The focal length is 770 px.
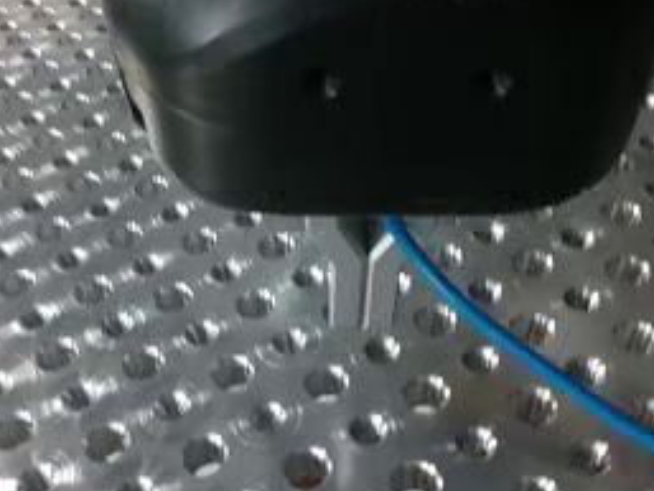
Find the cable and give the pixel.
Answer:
(550,370)

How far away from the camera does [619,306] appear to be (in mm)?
166

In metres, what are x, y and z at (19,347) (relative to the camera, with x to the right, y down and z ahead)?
(-0.069, 0.023, 0.171)

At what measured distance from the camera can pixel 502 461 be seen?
140 millimetres

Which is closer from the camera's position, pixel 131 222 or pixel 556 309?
pixel 556 309

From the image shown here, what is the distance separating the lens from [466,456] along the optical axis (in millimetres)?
142

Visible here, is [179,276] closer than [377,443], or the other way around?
[377,443]

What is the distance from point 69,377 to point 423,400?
0.07 metres

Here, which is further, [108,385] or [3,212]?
[3,212]

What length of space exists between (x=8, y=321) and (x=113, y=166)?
6.0 centimetres

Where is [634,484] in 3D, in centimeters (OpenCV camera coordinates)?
(5.4, 4.2, 13.5)

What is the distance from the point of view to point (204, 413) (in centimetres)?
15.4

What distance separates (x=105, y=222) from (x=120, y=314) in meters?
0.04

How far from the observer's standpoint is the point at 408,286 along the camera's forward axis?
0.18 metres

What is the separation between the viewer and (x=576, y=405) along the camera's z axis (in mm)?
148

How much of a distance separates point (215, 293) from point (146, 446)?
4.2 cm

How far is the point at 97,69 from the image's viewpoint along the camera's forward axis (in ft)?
0.87

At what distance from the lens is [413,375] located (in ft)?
0.51
